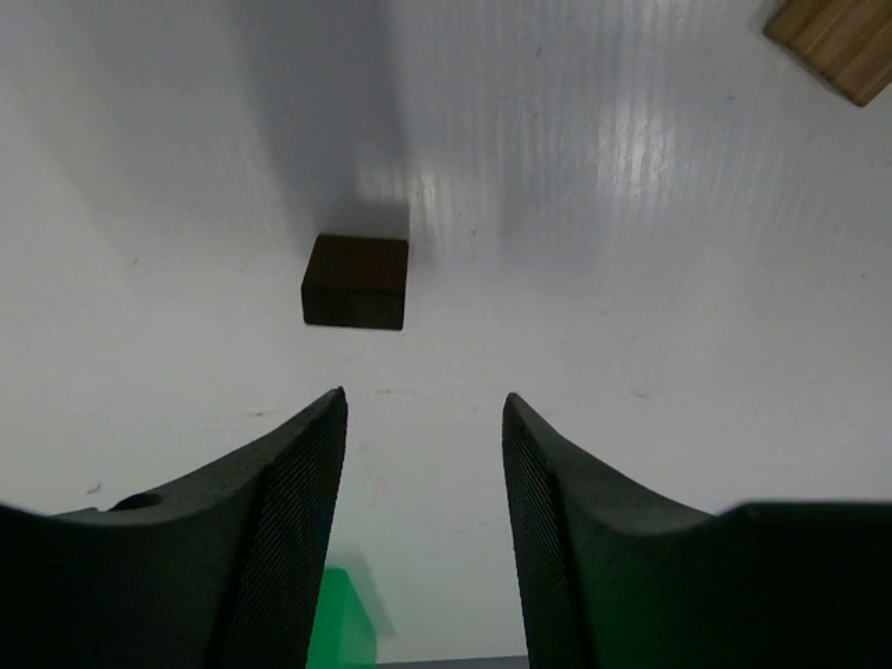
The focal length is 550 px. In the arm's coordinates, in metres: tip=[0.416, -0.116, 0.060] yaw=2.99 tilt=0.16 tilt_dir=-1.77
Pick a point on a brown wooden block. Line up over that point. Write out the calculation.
Brown wooden block: pixel (841, 38)
Where the gripper would land: (427, 288)
Error right in the picture ≈ 0.098 m
Error up in the picture ≈ 0.081 m
Picture right, in the arm's axes = (cos(yaw), sin(yaw)) = (cos(2.99), sin(2.99)) = (-0.989, 0.151)
Picture up, in the arm's axes = (-sin(yaw), cos(yaw)) = (-0.151, -0.989)
Move = error right * picture right + error up * picture up = 0.098 * (-0.989, 0.151) + 0.081 * (-0.151, -0.989) = (-0.109, -0.065) m
Goal = tip + move = (0.416, -0.116) + (-0.109, -0.065) = (0.307, -0.181) m
Length of the move = sqrt((-0.109)^2 + (-0.065)^2) = 0.127 m
Already lined up (within 0.02 m)? 0.127 >= 0.02, so no
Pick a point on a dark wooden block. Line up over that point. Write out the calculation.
Dark wooden block: pixel (354, 279)
Where the gripper would land: (427, 288)
Error right in the picture ≈ -0.020 m
Error up in the picture ≈ 0.019 m
Picture right, in the arm's axes = (cos(yaw), sin(yaw)) = (cos(2.99), sin(2.99)) = (-0.989, 0.151)
Picture up, in the arm's axes = (-sin(yaw), cos(yaw)) = (-0.151, -0.989)
Move = error right * picture right + error up * picture up = -0.020 * (-0.989, 0.151) + 0.019 * (-0.151, -0.989) = (0.017, -0.022) m
Goal = tip + move = (0.416, -0.116) + (0.017, -0.022) = (0.433, -0.138) m
Length of the move = sqrt(0.017^2 + (-0.022)^2) = 0.028 m
Already lined up (within 0.02 m)? 0.028 >= 0.02, so no
